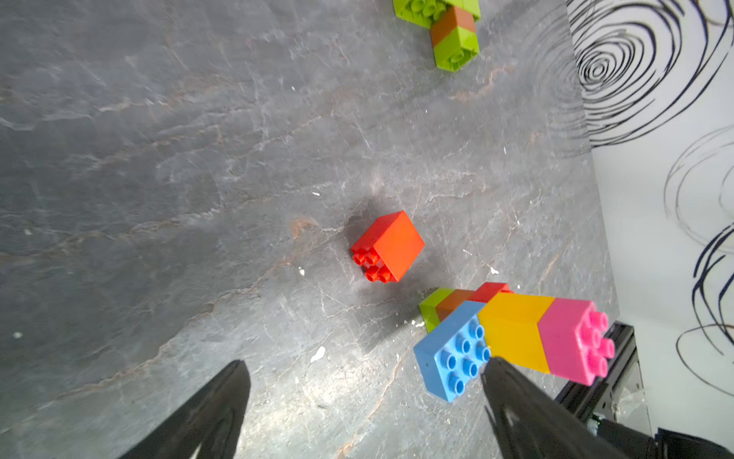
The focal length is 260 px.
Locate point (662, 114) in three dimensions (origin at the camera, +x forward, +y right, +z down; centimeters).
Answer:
(48.1, 55.8, -20.6)

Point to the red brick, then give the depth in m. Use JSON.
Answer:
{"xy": [387, 248], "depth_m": 0.177}

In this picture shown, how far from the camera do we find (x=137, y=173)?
133 mm

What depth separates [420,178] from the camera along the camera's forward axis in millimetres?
247

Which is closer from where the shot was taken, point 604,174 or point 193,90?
point 193,90

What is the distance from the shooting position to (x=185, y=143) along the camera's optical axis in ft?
0.477

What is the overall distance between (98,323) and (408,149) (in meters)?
0.233

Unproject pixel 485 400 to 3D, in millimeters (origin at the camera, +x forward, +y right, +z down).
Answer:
(268, 126, 165)

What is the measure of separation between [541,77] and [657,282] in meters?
0.452

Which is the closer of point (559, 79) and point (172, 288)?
point (172, 288)

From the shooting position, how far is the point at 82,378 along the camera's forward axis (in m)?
0.116

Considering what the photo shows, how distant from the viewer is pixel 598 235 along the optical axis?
49.6 centimetres

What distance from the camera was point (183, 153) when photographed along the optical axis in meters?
0.144

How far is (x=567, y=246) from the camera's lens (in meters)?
0.415

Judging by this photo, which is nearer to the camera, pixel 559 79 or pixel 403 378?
pixel 403 378

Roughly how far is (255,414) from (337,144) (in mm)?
176

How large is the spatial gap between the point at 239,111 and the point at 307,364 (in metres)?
0.160

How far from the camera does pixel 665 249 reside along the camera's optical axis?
49.8 centimetres
